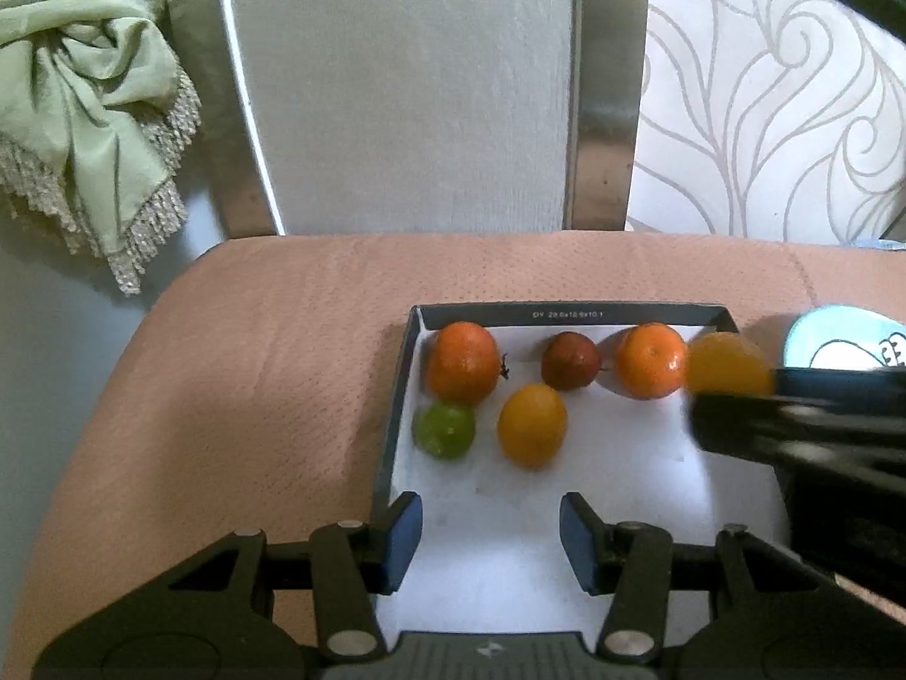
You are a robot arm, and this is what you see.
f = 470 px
If you stuck a marker halfway between the green lime at (444, 429) and the salmon chair seat at (273, 375), which side of the marker would the green lime at (444, 429) be on, right or left?
=> right
Suppose someone rolled the salmon chair seat at (273, 375) directly at the green lime at (444, 429). Would it head toward the left or right of the photo?
=> right
